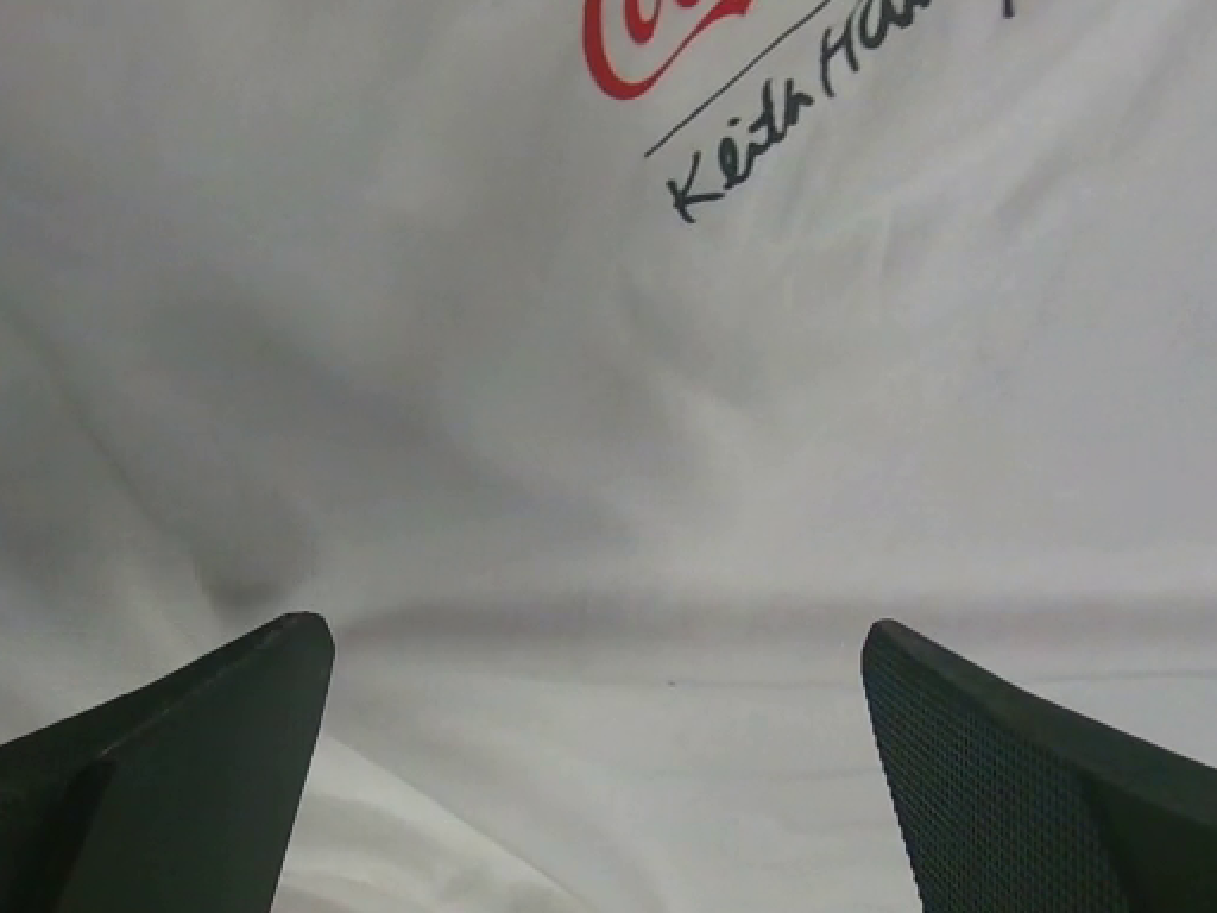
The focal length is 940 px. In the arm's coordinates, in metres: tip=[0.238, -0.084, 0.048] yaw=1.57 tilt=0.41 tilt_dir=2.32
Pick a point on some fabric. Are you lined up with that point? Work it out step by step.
Fabric: pixel (300, 279)
Where the gripper would land: (532, 516)
Gap right in the picture ≈ -0.034 m
Gap up in the picture ≈ 0.051 m
Picture right, in the arm's axes = (cos(yaw), sin(yaw)) = (cos(1.57), sin(1.57)) = (0.001, 1.000)
Picture up, in the arm's axes = (-sin(yaw), cos(yaw)) = (-1.000, 0.001)
Move = gap right × picture right + gap up × picture up = -0.034 × (0.001, 1.000) + 0.051 × (-1.000, 0.001) = (-0.051, -0.034) m
Goal = tip + move = (0.238, -0.084) + (-0.051, -0.034) = (0.187, -0.118) m
Length of the move = √((-0.051)² + (-0.034)²) = 0.061 m
Lined up (within 0.02 m)? 0.061 ≥ 0.02, so no
